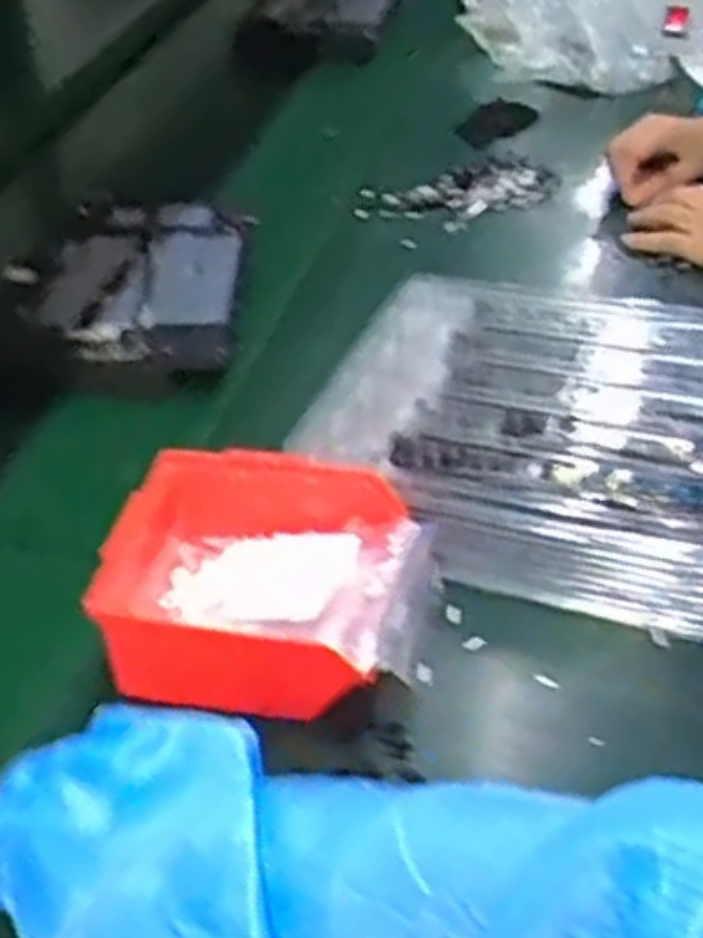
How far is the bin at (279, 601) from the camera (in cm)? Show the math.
Endpoints: (82, 597), (427, 597)
True size ≈ 17.5 cm
Apparent size = 427 - 82 = 345 px
Focal length ≈ 1170 px
Distance from the camera = focal length × true size / apparent size = 1170 × 17.5 / 345 = 59.3 cm
